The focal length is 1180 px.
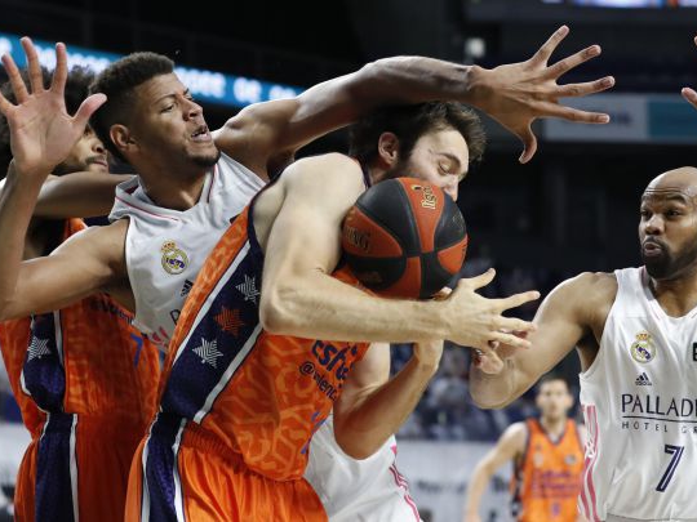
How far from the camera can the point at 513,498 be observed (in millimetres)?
8645

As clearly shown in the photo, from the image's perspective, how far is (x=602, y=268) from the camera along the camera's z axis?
23061 mm

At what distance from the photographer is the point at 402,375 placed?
3145 mm

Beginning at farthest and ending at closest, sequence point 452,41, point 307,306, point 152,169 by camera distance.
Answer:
1. point 452,41
2. point 152,169
3. point 307,306

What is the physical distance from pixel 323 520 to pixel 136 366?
113cm

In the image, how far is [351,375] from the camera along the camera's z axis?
11.2 ft

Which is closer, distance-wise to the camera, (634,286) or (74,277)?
(74,277)

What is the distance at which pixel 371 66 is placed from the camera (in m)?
3.40

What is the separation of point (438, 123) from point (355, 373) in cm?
78

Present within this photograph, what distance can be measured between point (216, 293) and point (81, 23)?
1586 cm

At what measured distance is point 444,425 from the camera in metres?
11.7

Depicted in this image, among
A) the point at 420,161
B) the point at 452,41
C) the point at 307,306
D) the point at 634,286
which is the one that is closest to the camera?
the point at 307,306

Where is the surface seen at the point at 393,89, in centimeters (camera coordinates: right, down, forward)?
(12, -48, 327)

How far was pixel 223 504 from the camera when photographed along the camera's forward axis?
2920 millimetres

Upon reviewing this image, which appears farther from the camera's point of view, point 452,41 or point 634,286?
point 452,41

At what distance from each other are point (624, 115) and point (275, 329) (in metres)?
19.4

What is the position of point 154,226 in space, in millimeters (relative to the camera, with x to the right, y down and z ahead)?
(-587, -105, 3567)

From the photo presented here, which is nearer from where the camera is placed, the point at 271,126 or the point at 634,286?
the point at 271,126

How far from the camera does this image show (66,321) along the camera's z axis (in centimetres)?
393

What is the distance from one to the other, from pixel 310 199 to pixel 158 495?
830mm

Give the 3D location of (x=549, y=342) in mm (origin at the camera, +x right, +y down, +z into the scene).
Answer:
(737, 298, 4305)

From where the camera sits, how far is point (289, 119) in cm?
366

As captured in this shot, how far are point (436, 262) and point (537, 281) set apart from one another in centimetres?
1844
